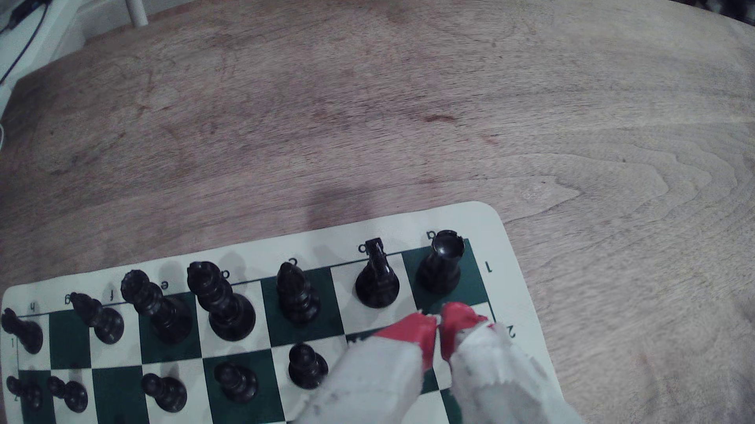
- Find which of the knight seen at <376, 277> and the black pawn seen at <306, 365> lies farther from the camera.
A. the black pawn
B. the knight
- B. the knight
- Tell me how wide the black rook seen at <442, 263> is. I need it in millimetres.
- 18mm
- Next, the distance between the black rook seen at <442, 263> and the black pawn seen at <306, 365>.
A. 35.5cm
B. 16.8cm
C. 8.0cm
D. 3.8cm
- C. 8.0cm
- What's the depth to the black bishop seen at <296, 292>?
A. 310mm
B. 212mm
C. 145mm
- B. 212mm
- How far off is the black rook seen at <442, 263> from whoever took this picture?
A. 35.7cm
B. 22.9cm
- B. 22.9cm
